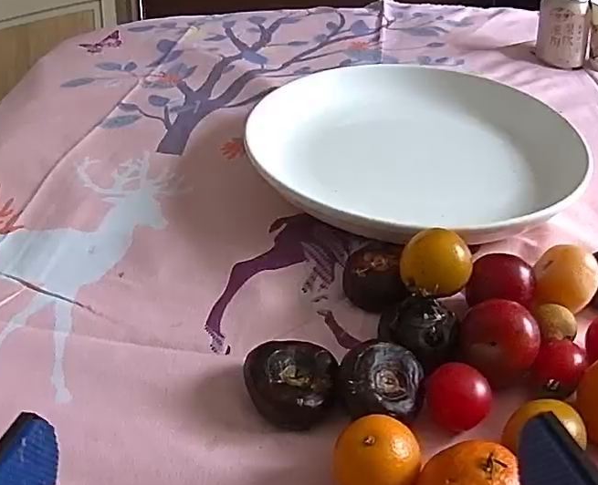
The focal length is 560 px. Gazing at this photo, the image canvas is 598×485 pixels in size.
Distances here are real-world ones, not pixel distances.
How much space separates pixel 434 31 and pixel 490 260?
50.3 centimetres

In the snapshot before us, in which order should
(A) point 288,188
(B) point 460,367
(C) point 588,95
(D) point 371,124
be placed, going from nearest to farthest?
(B) point 460,367 < (A) point 288,188 < (D) point 371,124 < (C) point 588,95

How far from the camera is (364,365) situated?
9.54 inches

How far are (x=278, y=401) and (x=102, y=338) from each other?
0.112 meters

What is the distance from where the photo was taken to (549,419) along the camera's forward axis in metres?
0.101

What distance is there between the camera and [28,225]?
1.232 feet

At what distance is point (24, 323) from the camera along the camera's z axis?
0.299 meters

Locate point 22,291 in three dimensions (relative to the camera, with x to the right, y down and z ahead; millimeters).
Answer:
(-173, 30, 322)

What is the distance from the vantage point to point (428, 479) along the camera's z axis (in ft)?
0.626

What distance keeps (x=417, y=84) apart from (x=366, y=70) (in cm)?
4.9

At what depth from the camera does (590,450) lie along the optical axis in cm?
21.7

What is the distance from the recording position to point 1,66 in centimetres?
127.1

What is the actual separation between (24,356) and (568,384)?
28.0 cm

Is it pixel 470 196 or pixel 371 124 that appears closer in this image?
pixel 470 196

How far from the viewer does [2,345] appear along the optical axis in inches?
11.13

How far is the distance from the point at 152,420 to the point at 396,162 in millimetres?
262

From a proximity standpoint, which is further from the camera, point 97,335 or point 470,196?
point 470,196

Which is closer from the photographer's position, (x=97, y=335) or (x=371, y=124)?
(x=97, y=335)

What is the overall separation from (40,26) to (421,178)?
1229mm

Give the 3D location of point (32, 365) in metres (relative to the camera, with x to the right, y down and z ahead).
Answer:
(-0.144, 0.065, 0.274)

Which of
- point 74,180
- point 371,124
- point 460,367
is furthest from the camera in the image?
point 371,124

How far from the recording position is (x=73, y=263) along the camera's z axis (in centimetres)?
34.3

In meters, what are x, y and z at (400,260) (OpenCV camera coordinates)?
(0.052, 0.009, 0.286)
